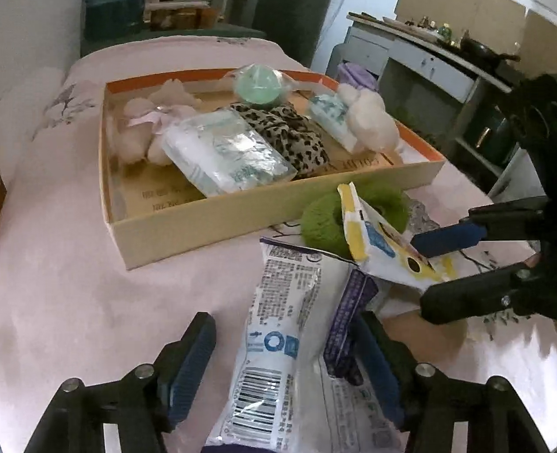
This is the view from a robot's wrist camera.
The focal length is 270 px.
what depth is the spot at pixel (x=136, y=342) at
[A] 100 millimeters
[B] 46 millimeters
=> [A] 100 millimeters
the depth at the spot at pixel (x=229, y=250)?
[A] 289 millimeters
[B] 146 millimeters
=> [B] 146 millimeters
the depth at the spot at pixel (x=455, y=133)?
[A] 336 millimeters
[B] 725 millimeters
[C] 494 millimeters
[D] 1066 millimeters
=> [D] 1066 millimeters
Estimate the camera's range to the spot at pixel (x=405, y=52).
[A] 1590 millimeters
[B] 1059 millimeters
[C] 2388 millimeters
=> [B] 1059 millimeters
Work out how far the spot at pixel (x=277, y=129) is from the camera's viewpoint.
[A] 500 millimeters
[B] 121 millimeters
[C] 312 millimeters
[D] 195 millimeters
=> [D] 195 millimeters
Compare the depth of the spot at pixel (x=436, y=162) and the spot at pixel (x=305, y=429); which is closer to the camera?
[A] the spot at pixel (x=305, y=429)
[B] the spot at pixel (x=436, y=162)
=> [A] the spot at pixel (x=305, y=429)
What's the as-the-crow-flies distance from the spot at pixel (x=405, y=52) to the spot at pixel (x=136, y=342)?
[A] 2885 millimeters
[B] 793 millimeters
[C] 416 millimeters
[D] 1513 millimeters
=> [D] 1513 millimeters
